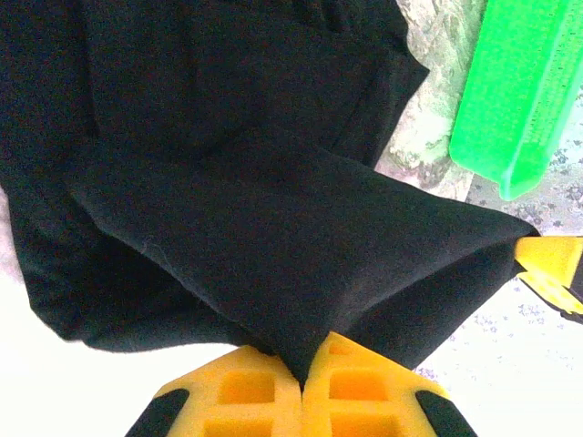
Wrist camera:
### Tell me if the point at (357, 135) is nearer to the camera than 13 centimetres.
No.

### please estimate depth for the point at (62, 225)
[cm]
17.4 centimetres.

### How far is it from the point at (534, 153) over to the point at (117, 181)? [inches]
27.3 inches.

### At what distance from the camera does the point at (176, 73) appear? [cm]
19.4 centimetres.

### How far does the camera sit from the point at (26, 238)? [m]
0.168 metres.

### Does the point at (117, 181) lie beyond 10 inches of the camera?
No.

